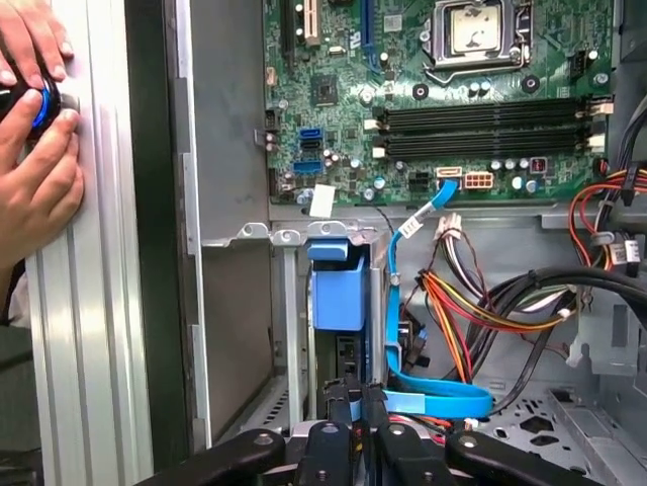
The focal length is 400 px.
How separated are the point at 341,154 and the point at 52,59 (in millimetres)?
280

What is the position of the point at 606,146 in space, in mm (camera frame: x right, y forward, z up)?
(197, 275, 71)

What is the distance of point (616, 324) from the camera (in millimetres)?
244

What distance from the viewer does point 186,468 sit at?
0.09 metres

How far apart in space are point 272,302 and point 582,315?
0.757 ft

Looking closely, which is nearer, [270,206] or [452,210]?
[452,210]

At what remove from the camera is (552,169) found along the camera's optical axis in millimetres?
282

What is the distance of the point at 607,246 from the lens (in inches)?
10.19

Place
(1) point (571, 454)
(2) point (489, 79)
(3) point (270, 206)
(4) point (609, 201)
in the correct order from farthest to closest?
(3) point (270, 206) > (2) point (489, 79) > (4) point (609, 201) > (1) point (571, 454)

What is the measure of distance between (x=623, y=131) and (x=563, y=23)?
0.09m

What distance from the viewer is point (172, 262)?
0.18 metres

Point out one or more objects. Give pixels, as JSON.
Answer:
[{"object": "flat blue cable", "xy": [435, 389]}]

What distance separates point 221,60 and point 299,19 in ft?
0.28

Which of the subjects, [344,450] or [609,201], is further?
[609,201]

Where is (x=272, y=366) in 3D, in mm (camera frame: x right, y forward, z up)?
(-43, 335, -99)

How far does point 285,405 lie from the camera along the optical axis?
26.6cm

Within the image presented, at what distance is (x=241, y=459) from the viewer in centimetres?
10.0

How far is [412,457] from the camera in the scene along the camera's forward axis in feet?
0.32
